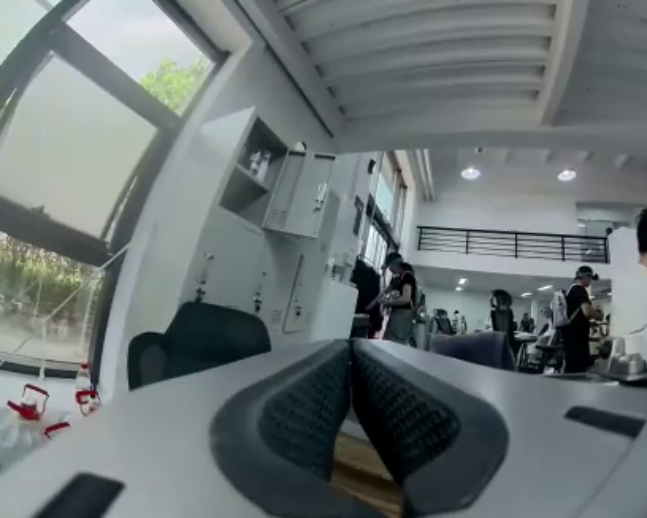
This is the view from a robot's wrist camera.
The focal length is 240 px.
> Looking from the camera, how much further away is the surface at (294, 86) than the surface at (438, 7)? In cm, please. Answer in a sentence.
How much farther the surface at (294, 86) is than the surface at (438, 7) from the camera: 80.6 cm.
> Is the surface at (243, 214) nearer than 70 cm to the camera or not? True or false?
False.
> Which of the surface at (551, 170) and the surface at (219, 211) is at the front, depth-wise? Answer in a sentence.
In this photo, of the surface at (551, 170) and the surface at (219, 211), the one closer to the camera is the surface at (219, 211).
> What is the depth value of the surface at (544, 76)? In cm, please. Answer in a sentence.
Measured from the camera, the surface at (544, 76) is 104.7 cm away.
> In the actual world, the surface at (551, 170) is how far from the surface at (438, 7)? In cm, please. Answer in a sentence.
The distance of the surface at (551, 170) from the surface at (438, 7) is about 593.4 cm.
